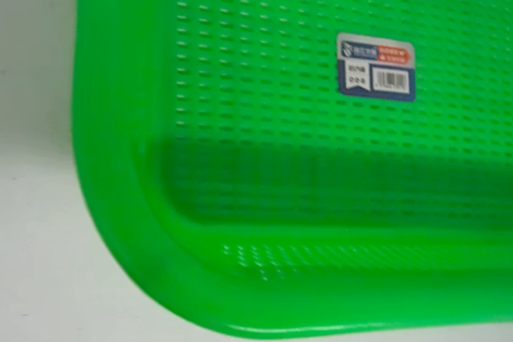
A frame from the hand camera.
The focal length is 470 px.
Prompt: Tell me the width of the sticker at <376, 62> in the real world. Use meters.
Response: 0.035m

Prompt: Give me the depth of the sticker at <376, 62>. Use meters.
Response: 0.288m

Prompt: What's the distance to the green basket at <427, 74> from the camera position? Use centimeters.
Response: 30.1cm

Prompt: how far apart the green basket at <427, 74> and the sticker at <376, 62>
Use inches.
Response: 1.5in

